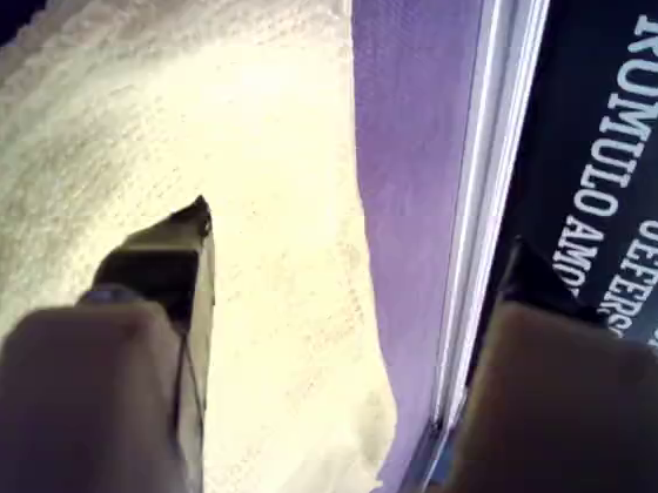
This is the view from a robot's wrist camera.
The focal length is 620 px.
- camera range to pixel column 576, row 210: 17.1in
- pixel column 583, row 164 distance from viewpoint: 15.8in
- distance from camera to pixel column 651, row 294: 18.3in
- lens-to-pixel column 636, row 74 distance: 13.3in
